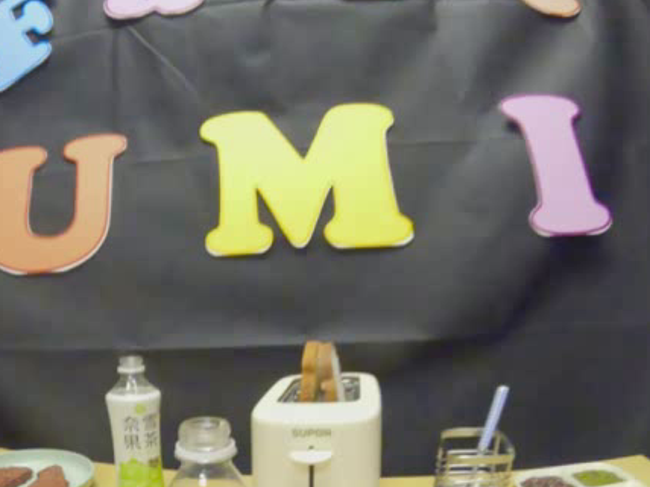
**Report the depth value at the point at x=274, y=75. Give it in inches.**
~34.2 inches

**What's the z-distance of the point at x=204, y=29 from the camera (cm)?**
~89.2 centimeters

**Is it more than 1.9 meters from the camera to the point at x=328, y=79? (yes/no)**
no

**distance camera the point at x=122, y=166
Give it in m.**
~0.820 meters

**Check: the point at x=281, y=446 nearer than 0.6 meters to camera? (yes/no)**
yes

